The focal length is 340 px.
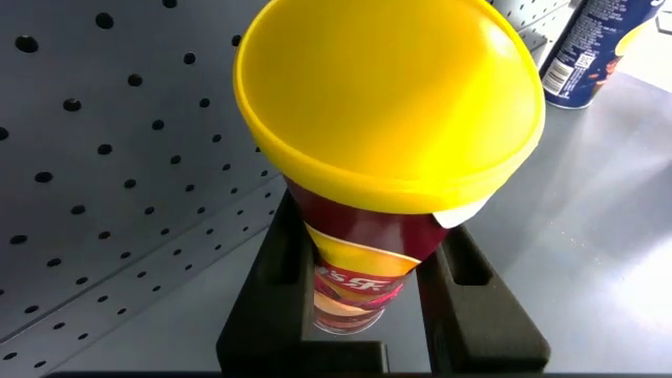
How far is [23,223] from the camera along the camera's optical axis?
15.3 centimetres

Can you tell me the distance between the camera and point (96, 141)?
15.2 centimetres

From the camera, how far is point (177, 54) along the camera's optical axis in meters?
0.152

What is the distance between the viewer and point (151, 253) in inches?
8.60

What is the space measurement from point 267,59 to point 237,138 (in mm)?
152

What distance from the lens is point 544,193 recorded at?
0.312 metres

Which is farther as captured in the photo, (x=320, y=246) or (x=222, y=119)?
(x=222, y=119)

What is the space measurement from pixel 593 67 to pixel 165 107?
0.375 metres

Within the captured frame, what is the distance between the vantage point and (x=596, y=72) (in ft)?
1.090

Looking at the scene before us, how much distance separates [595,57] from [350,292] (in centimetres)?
36.1

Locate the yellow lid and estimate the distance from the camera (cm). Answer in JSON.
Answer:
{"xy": [389, 95], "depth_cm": 5.9}

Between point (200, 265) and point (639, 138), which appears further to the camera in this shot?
point (639, 138)

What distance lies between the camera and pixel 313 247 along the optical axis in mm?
87

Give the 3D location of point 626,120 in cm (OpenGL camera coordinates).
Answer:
(32.1, 8.0, -37.9)

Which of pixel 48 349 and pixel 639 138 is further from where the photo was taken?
pixel 639 138

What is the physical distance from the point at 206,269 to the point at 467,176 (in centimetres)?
25.0

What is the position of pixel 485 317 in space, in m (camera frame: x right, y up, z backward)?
(0.030, -0.024, -0.068)

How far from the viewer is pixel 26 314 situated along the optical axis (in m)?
0.187
